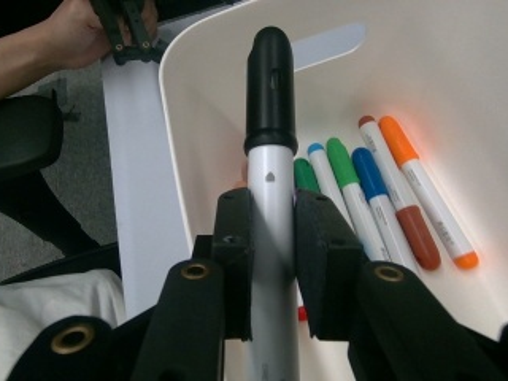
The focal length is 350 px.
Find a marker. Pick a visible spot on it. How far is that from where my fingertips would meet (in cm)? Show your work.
Where the fingertips would meet: at (265, 210), depth: about 11.2 cm
Marker: at (446, 227), depth: about 24.7 cm
Forward = object depth - fingertip depth = 24.7 - 11.2 = 13.5 cm
Right of the fingertips: about 14.1 cm
Down from the fingertips: about 2.0 cm
Total distance = sqrt(forward^2 + right^2 + down^2) = sqrt(13.5^2 + 14.1^2 + 2.0^2) = 19.6 cm
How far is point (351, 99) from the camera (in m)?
0.278
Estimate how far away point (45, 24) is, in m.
0.334
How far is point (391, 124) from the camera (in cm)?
28.5
